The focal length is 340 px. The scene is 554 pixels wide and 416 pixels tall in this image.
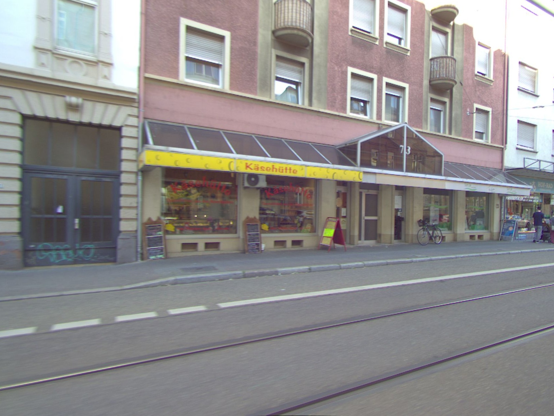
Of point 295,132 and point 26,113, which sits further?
point 295,132

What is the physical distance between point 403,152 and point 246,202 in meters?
6.26

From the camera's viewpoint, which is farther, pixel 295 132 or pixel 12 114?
pixel 295 132

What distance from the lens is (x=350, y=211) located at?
534 inches

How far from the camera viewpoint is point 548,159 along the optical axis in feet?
66.4

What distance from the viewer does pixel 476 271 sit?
27.0 feet

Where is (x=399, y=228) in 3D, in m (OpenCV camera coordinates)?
(5.53, 0.88, 15.09)

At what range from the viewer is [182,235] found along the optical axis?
10.5 metres

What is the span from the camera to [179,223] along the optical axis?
1279 centimetres

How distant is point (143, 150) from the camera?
831cm

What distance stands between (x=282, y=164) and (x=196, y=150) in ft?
8.14

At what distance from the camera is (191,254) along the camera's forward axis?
33.6ft

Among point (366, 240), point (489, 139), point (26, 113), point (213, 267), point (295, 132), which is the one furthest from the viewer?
point (489, 139)

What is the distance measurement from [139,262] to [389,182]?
8550 millimetres

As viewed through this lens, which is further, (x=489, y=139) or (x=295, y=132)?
(x=489, y=139)

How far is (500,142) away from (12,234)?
824 inches

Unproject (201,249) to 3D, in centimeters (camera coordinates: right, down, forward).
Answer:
(-229, 122, 1058)

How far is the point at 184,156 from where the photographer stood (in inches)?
344

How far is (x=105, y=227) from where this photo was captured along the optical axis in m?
9.54

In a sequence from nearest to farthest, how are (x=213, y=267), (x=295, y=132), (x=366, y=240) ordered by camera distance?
(x=213, y=267)
(x=295, y=132)
(x=366, y=240)

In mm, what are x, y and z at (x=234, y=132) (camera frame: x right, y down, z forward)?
(-1314, -2306, 10932)

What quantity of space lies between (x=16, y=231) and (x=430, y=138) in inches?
603

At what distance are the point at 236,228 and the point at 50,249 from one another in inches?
196
